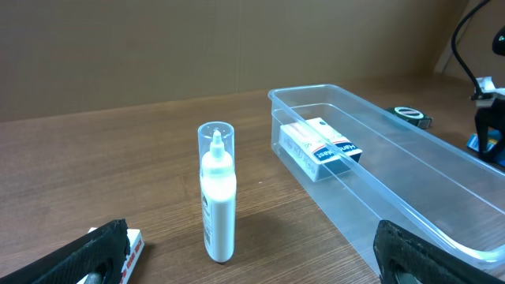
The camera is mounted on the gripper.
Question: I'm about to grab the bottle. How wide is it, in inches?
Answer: approx. 1.1 inches

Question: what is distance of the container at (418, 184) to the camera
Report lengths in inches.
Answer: approx. 12.9 inches

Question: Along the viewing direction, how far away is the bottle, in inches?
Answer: approx. 8.1 inches

